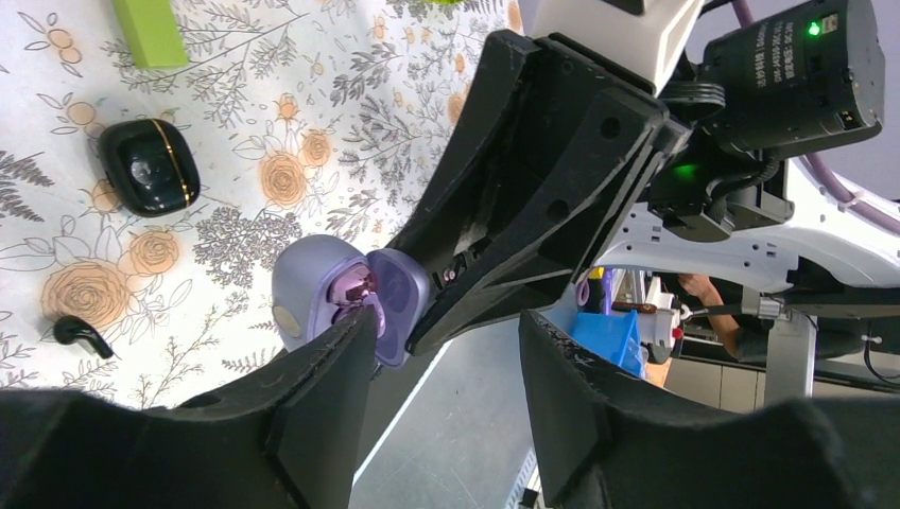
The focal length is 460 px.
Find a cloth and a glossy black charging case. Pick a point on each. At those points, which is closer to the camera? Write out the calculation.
Cloth: at (313, 101), depth ≈ 36.6 cm
Glossy black charging case: at (144, 153), depth ≈ 24.7 cm
Comparison: 24.7 < 36.6
Closer to the camera: glossy black charging case
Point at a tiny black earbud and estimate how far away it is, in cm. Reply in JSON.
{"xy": [73, 331], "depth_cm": 23.2}
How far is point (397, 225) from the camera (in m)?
0.461
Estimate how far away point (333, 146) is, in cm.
38.7
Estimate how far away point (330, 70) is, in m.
0.379
